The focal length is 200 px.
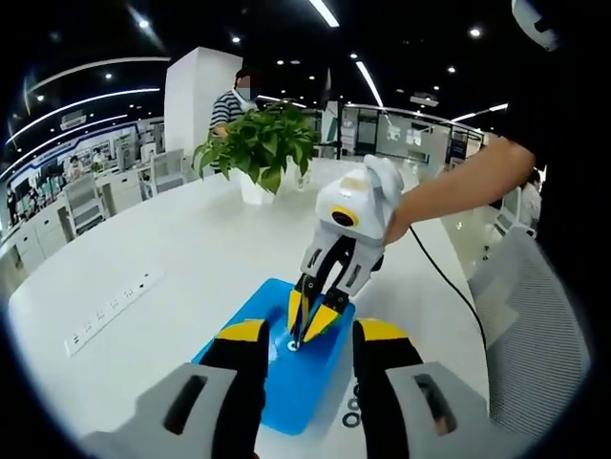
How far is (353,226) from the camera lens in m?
0.191

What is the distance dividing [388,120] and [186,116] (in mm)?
5383

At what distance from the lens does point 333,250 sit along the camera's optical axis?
9.16 inches

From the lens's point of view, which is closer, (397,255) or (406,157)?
(397,255)

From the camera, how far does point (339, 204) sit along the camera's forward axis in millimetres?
179

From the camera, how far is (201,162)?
0.480 m

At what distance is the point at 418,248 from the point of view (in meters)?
0.447

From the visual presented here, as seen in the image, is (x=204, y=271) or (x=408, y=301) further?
(x=204, y=271)

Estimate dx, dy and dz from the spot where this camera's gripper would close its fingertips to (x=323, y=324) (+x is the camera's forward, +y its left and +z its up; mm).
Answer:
(74, -10, -37)

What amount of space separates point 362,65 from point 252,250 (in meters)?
4.537

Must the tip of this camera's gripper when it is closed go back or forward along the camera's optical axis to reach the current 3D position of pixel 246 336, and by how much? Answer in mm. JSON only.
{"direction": "back", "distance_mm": 29}

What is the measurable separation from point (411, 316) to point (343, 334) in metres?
0.140

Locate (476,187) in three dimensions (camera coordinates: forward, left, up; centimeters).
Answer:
(19.7, -22.3, 5.7)

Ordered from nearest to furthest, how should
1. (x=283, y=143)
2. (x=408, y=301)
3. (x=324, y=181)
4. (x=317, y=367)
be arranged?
(x=317, y=367) < (x=408, y=301) < (x=283, y=143) < (x=324, y=181)

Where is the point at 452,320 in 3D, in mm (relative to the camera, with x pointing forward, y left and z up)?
(245, -232, -148)

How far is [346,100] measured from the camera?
5263 millimetres

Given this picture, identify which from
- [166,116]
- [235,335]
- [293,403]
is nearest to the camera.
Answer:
[235,335]

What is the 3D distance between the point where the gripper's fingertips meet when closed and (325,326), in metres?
0.084

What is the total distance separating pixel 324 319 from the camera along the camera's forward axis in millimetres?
192

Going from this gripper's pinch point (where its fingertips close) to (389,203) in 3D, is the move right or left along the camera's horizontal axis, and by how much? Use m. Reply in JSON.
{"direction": "right", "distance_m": 0.073}

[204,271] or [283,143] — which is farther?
[283,143]

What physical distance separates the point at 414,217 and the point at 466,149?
649.9cm

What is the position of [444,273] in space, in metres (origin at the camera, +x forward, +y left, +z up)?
(0.353, -0.285, -0.092)

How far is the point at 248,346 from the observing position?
0.258 ft

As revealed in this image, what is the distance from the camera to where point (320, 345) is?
0.226 meters

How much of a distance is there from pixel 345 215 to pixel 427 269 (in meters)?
0.304

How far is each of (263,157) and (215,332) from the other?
1.475 feet
